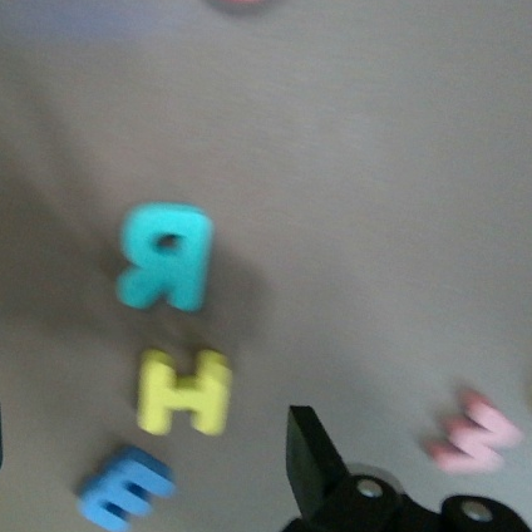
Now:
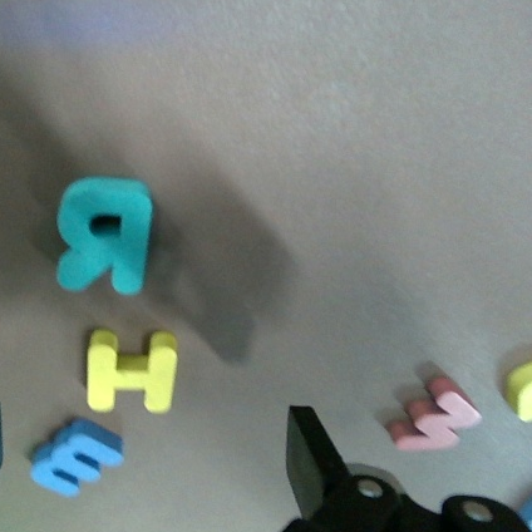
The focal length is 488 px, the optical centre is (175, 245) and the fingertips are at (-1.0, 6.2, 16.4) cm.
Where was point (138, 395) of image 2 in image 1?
[190, 416]
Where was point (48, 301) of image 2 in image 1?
[103, 324]
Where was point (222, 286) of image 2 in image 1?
[270, 306]
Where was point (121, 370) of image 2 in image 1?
[173, 389]
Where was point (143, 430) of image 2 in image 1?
[194, 458]
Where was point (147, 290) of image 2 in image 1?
[201, 310]
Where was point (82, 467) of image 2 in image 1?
[131, 498]
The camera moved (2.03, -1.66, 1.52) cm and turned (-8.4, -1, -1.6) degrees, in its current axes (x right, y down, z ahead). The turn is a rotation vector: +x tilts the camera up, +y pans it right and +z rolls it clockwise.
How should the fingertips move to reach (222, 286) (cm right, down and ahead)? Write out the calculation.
Match in image 1: (270, 306)
Lens distortion: small
Corrected for the turn = (270, 306) rotated by (8.4, 1, 1.6) degrees = (277, 237)
Disparity in x = 277 − 222 = 55 px
Pixels from centre = 277 − 175 = 102 px
Depth = (focal length × move right − pixels from centre × move ahead) ÷ disparity = (488 × 2.03 − 102 × 1.52) ÷ 55 = (990.64 − 155.04) ÷ 55 = 835.6 ÷ 55 = 15.2 cm
Right of the camera = (x − centre x) × depth ÷ focal length = (222 − 175) × 15.2 ÷ 488 = 1.5 cm
Down from the camera = (y − centre y) × depth ÷ focal length = (286 − 245) × 15.2 ÷ 488 = 1.3 cm
From the fingertips = (right, down, depth) − fingertips = (1.5, 1.3, 15.2) − (-1.0, 6.2, 16.4) = (2.5, -4.9, -1.2) cm
If I closed now, would that point be between the fingertips? no
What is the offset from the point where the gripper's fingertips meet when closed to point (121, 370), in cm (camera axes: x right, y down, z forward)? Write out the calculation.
Match in image 1: (173, 389)
Lens distortion: small
Corrected for the turn = (173, 389) rotated by (8.4, 1, 1.6) degrees = (179, 314)
Disparity in x = 179 − 121 = 58 px
Pixels from centre = 179 − 175 = 4 px
Depth = (focal length × move right − pixels from centre × move ahead) ÷ disparity = (488 × 2.03 − 4 × 1.52) ÷ 58 = (990.64 − 6.08) ÷ 58 = 984.56 ÷ 58 = 17.0 cm
Right of the camera = (x − centre x) × depth ÷ focal length = (121 − 175) × 17.0 ÷ 488 = -1.9 cm
Down from the camera = (y − centre y) × depth ÷ focal length = (370 − 245) × 17.0 ÷ 488 = 4.4 cm
From the fingertips = (right, down, depth) − fingertips = (-1.9, 4.4, 17.0) − (-1.0, 6.2, 16.4) = (-0.9, -1.8, 0.6) cm
If I closed now, would that point be between the fingertips? maybe
